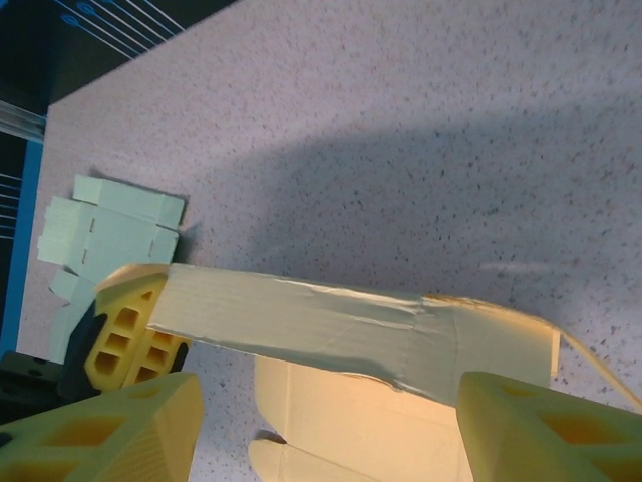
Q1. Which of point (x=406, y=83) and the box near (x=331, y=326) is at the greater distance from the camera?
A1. point (x=406, y=83)

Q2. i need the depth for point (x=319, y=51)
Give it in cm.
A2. around 37.3 centimeters

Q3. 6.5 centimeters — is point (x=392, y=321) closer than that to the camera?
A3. no

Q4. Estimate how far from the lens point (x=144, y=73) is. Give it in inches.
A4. around 20.9 inches

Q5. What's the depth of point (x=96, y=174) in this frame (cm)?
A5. around 56.0 centimeters

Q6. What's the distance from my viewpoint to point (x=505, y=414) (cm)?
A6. around 7.0 centimeters

